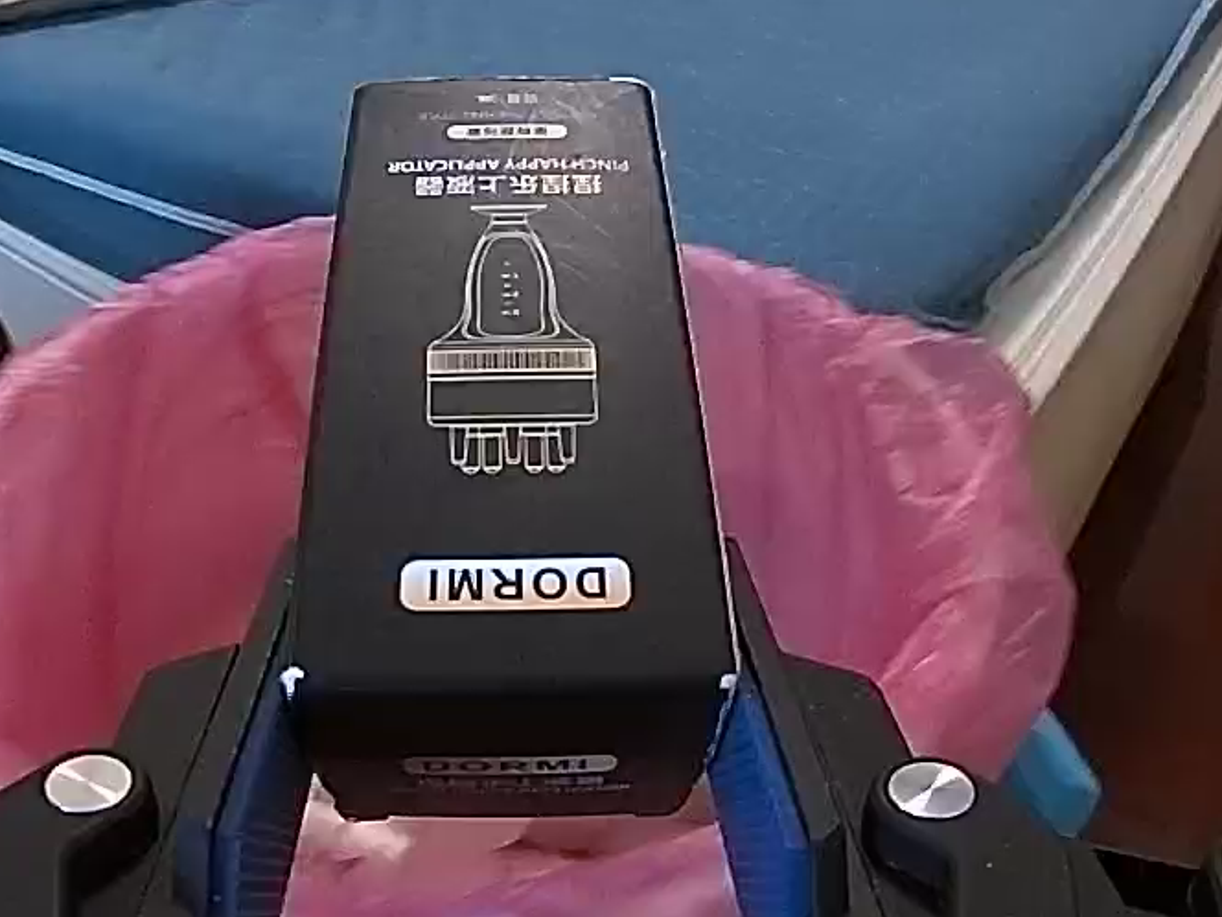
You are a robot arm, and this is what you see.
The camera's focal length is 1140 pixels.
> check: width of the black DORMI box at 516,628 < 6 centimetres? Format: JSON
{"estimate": true}
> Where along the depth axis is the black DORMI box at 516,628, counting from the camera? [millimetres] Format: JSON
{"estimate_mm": 94}
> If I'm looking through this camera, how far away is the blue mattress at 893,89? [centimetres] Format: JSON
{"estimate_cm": 87.8}
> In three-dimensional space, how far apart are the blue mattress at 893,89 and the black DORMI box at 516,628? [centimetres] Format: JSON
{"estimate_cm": 86.6}
